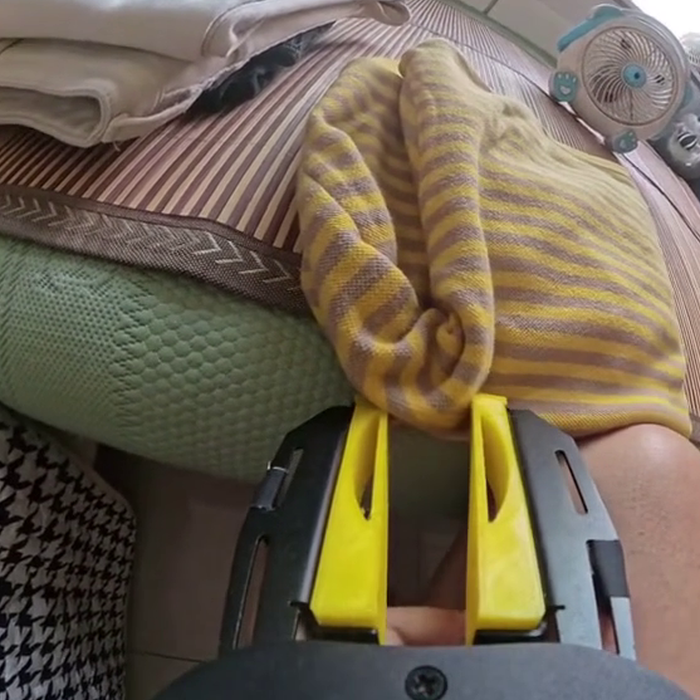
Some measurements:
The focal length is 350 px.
Query: distance camera the spot at pixel (517,596)
[A] 0.012 metres
[B] 0.025 metres
[C] 0.052 metres
Result: [C]
Query: What's the as-the-crow-flies distance from the spot at pixel (157,407) to the spot at pixel (652,162)?
[A] 5.748 metres
[B] 2.948 metres
[C] 1.512 metres
Result: [C]
Query: How far back from the lens is the spot at pixel (347,593)?
[A] 0.027 metres
[B] 0.291 metres
[C] 0.060 metres
[D] 0.132 metres
Result: [C]
Query: What depth would a depth sensor at the camera report for the spot at pixel (204,551)?
[A] 0.480 metres
[B] 0.306 metres
[C] 0.195 metres
Result: [A]
Query: The spot at pixel (274,404) is less than 0.1 metres from camera, true?
[A] Yes
[B] No
Result: [B]
Query: From the camera, how far is the spot at pixel (652,162)?
[A] 1.872 metres
[B] 0.873 metres
Result: [B]
